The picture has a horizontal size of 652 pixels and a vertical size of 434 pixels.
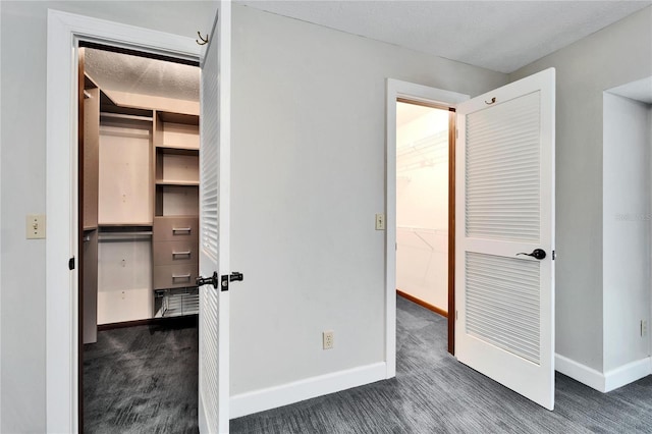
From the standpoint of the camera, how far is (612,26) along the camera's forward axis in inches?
78.4

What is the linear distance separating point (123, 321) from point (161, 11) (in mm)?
2946

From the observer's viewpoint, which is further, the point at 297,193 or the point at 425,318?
the point at 425,318

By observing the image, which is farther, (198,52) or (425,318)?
(425,318)

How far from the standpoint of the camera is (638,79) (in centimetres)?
189

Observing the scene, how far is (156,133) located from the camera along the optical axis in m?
3.12

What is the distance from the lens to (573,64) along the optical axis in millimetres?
2227

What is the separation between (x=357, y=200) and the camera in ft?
6.93

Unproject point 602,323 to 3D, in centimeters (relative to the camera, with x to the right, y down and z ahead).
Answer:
(187, 72, 205)

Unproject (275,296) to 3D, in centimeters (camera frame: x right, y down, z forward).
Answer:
(-32, 50, 190)

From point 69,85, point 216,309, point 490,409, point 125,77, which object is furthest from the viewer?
point 125,77

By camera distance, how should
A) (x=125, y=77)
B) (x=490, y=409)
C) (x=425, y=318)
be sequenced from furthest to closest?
(x=425, y=318) > (x=125, y=77) > (x=490, y=409)

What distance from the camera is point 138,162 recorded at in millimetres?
3229

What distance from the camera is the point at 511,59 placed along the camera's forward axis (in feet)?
8.09

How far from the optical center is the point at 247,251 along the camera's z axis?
182 centimetres

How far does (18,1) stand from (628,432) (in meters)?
3.75

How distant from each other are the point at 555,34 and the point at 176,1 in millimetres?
2441

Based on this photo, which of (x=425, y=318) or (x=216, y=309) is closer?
(x=216, y=309)

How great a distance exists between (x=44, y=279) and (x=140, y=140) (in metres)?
2.22

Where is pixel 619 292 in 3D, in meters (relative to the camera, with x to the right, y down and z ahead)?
(2.05, 0.53, 2.11)

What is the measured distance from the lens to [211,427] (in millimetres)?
1290

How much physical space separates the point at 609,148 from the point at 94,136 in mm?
3864

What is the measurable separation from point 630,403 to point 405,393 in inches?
54.5
